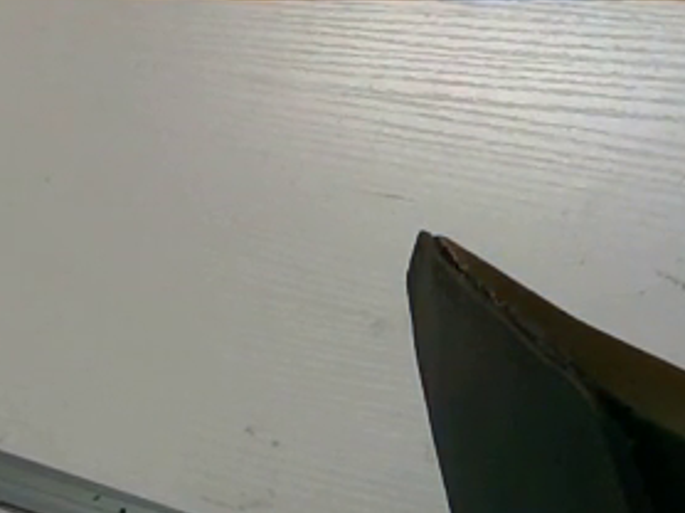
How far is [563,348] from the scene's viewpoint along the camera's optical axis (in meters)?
0.10

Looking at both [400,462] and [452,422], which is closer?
[452,422]

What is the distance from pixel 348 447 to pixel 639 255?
14.2 centimetres

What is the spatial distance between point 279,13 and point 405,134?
0.08 meters

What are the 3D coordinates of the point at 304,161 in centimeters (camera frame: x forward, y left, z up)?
(43.3, 1.8, 4.3)

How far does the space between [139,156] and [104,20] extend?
0.235ft

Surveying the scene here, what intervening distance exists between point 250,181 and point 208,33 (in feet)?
0.24

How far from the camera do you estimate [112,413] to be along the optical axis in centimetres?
45.2

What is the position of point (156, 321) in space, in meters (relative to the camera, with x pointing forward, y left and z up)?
(0.447, 0.087, -0.030)

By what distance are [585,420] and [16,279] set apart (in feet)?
1.37

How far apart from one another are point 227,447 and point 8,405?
0.12m

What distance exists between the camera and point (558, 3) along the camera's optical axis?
16.11 inches

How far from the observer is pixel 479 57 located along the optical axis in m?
0.42

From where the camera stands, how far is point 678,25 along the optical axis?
39.8 centimetres

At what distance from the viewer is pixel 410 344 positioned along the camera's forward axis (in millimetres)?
421

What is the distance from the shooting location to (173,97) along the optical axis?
448mm

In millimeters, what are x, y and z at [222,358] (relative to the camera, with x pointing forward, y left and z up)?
(440, 55, -45)

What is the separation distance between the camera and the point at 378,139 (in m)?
0.42

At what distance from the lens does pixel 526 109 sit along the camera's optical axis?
41.1 centimetres
